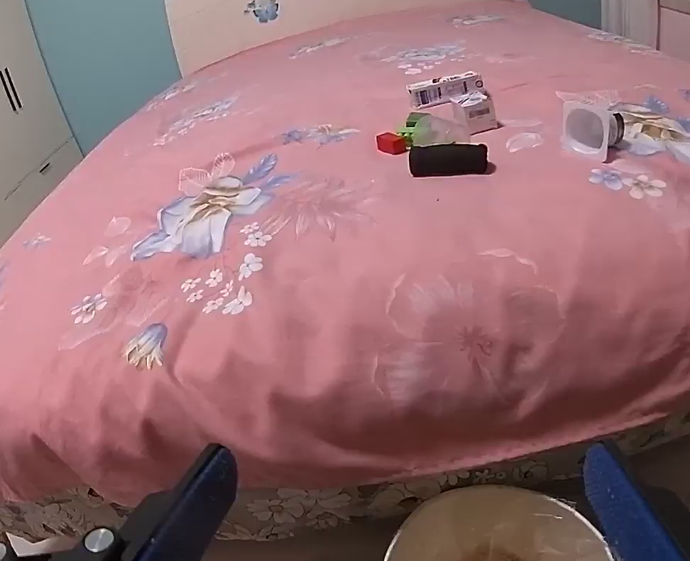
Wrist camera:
1. Camera-to-spot at (x=168, y=112) range?
Roughly 132.4 centimetres from the viewpoint.
2. Does the spot at (x=293, y=83) appear closer to the camera than the spot at (x=239, y=201) in this picture? Reply YES or NO.
NO
3. Order the spot at (x=623, y=422) and the spot at (x=552, y=559) by distance to the camera: which is closest?
The spot at (x=623, y=422) is in front.
4. From where this photo was taken, how far away is the spot at (x=494, y=355)?
Its depth is about 31.3 centimetres.
5. Depth estimate for the spot at (x=167, y=77), please.
The camera is 214.4 centimetres from the spot at (x=167, y=77).
